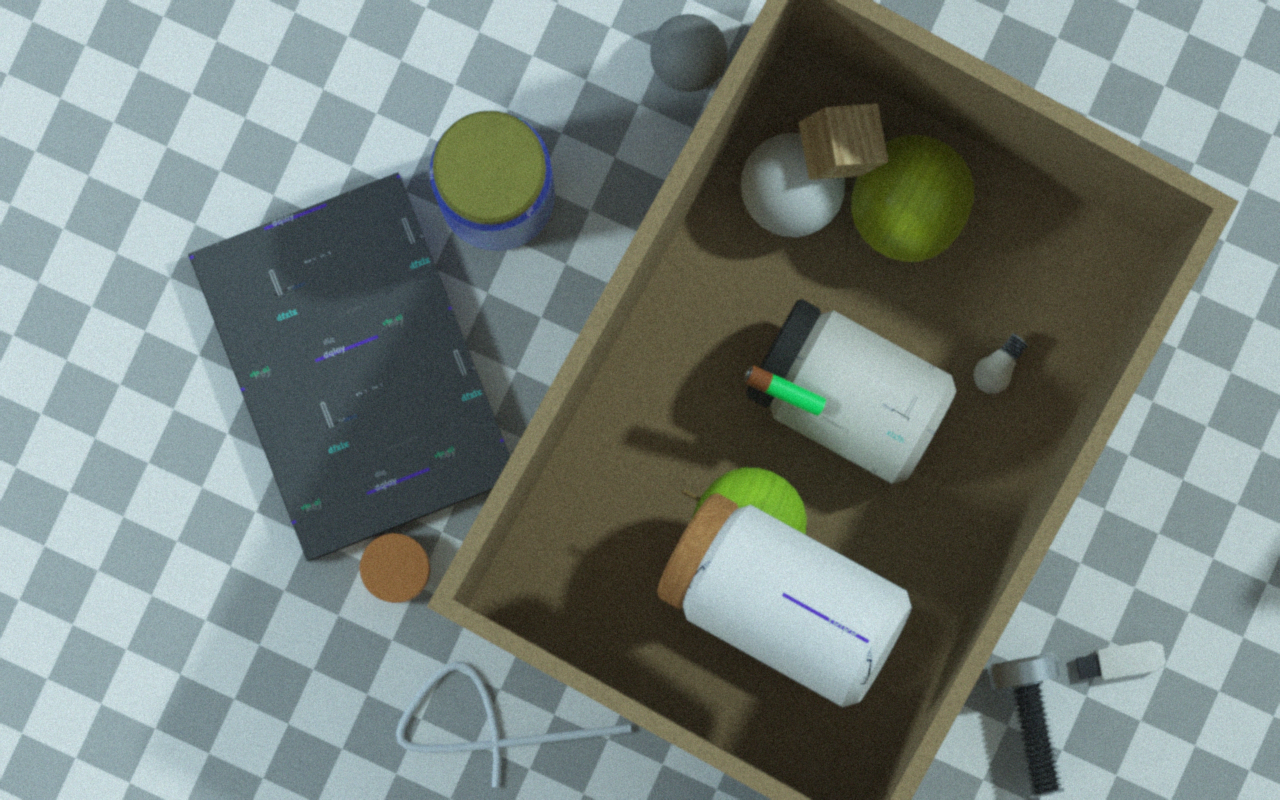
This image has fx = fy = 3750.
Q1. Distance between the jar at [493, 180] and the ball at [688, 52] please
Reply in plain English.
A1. Between the jar at [493, 180] and the ball at [688, 52], the distance is 0.5ft.

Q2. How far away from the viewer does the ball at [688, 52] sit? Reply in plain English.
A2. From the viewpoint of this photo, the ball at [688, 52] is 6.7ft away.

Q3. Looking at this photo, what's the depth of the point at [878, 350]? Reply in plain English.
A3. The camera depth at the point at [878, 350] is 6.6ft.

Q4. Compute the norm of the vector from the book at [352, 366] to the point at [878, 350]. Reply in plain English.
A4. Measured point to point, the book at [352, 366] and the point at [878, 350] are 0.9ft apart.

